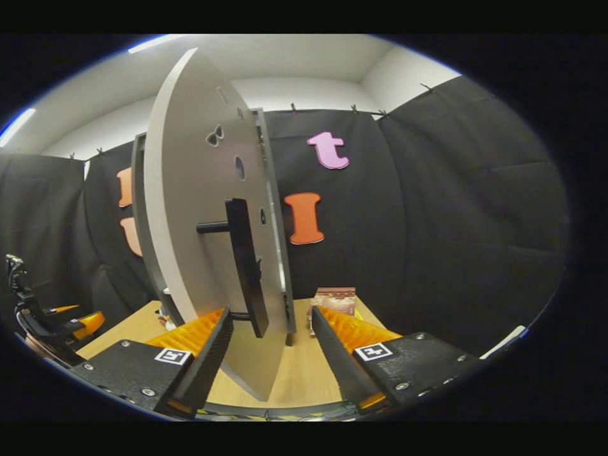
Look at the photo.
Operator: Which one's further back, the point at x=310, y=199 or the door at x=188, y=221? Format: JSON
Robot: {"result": "point at x=310, y=199"}
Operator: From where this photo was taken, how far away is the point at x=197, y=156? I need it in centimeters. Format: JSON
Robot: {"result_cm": 13.9}
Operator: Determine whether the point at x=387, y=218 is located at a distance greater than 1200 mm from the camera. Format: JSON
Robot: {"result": false}
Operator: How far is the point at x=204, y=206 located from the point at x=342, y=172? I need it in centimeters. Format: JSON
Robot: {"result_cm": 77.6}
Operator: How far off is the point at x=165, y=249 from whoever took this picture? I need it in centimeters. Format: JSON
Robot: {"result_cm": 9.9}
